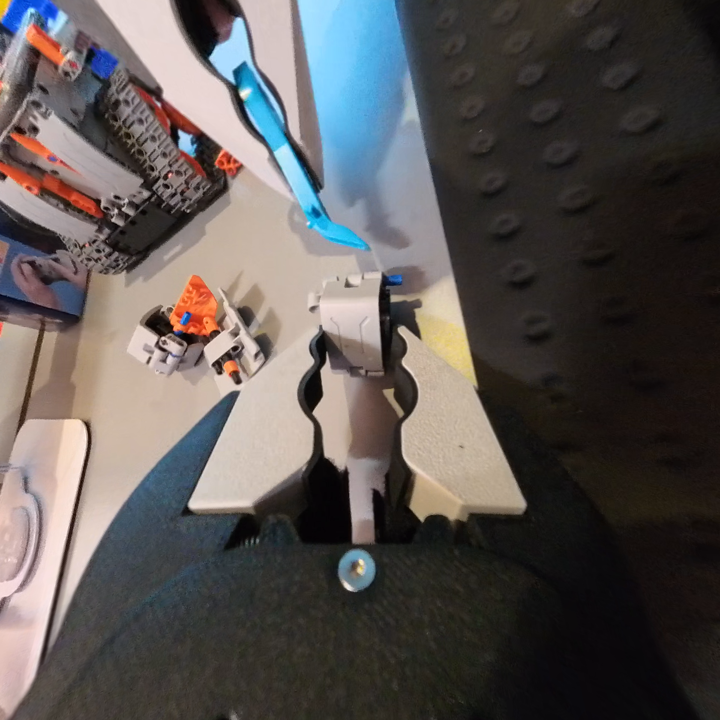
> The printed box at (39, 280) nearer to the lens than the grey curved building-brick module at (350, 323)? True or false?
false
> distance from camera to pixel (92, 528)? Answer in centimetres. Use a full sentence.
The distance from the camera to pixel (92, 528) is 24.3 cm.
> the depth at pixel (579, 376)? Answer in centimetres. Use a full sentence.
Measured from the camera, pixel (579, 376) is 9.8 cm away.
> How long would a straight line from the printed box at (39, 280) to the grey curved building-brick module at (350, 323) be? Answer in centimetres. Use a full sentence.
Between the printed box at (39, 280) and the grey curved building-brick module at (350, 323), the distance is 38.7 cm.
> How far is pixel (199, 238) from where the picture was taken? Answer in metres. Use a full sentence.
From the lens, pixel (199, 238) is about 0.261 m away.
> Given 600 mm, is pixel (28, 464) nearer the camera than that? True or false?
true
